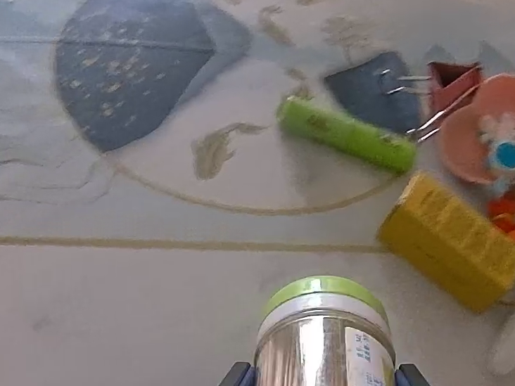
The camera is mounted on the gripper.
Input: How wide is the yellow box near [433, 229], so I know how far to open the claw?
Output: 4.2 cm
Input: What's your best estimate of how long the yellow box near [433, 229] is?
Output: 7.0 cm
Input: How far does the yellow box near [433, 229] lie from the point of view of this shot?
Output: 24.9 cm
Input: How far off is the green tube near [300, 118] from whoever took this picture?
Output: 28.5 cm
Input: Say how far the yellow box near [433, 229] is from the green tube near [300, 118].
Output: 9.8 cm
